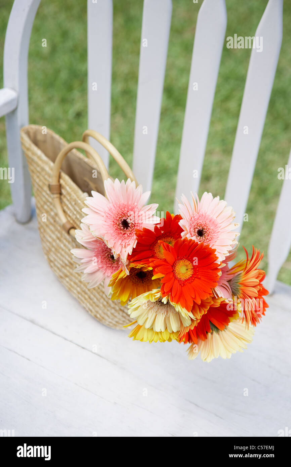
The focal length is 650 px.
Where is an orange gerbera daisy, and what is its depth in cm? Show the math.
Location: (249, 287)
Endpoints: (244, 247), (253, 325)
Size in pixels = sqrt((253 - 244)**2 + (325 - 247)**2) = 79 px
True size ~ 10.2 cm
Depth = focal length * true size / size in pixels = 650 * 10.2 / 79 = 83.9 cm
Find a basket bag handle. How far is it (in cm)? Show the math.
Location: (93, 158)
Endpoints: (56, 210), (107, 140)
Size in pixels = sqrt((107 - 56)**2 + (210 - 140)**2) = 87 px
True size ~ 12.6 cm
Depth = focal length * true size / size in pixels = 650 * 12.6 / 87 = 94.1 cm
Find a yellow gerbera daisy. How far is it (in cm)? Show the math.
Location: (222, 342)
Endpoints: (189, 355), (254, 329)
Size in pixels = sqrt((254 - 189)**2 + (355 - 329)**2) = 70 px
True size ~ 9.3 cm
Depth = focal length * true size / size in pixels = 650 * 9.3 / 70 = 86.4 cm
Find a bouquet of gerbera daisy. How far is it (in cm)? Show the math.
Location: (173, 268)
Endpoints: (86, 204), (252, 327)
Size in pixels = sqrt((252 - 86)**2 + (327 - 204)**2) = 207 px
True size ~ 26.6 cm
Depth = focal length * true size / size in pixels = 650 * 26.6 / 207 = 83.5 cm
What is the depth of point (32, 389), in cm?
93.4
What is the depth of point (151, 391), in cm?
94.8
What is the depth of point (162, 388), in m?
0.953
